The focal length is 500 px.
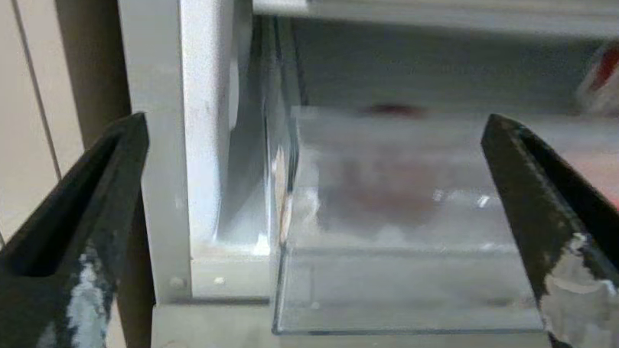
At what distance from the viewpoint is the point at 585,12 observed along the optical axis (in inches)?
12.35

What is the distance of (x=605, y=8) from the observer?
0.32 m

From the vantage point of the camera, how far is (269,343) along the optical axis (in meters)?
0.36

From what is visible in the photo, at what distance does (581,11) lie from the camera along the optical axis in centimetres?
31.3
